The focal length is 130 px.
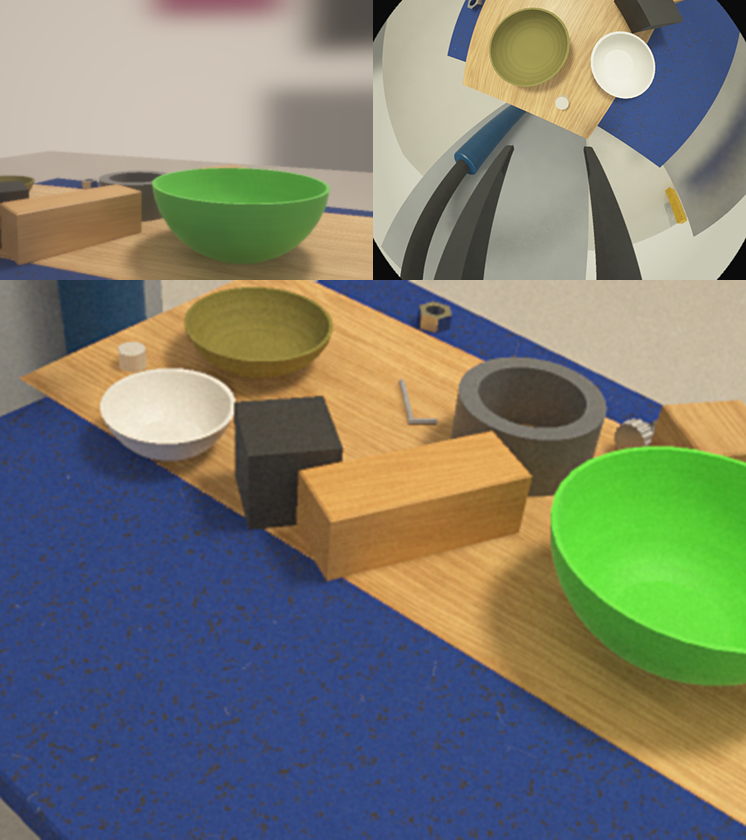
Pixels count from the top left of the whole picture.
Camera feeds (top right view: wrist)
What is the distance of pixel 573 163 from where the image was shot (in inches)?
24.89

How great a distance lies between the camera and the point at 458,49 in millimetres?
158

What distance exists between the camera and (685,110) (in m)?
0.168

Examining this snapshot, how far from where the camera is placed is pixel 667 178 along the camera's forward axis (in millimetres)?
1126

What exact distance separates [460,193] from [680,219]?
1.893 metres

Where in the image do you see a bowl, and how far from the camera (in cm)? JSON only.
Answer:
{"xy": [529, 47], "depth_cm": 15.6}

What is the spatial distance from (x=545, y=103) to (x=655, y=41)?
213 mm

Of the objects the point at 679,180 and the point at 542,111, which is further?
the point at 679,180

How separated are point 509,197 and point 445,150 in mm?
1807

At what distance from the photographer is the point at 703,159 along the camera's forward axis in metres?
0.193

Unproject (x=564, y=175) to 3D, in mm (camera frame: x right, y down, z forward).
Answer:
(21, 151, 547)

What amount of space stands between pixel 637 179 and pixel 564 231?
116.2cm

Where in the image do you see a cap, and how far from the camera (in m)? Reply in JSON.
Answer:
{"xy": [561, 102], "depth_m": 0.189}

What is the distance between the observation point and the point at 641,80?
0.147 m

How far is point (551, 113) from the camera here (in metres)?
0.216

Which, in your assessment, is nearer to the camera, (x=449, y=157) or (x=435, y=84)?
(x=449, y=157)

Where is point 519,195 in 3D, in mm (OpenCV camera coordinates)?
(-127, 180, 384)

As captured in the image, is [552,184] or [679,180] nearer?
[679,180]

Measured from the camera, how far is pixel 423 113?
3.541 ft
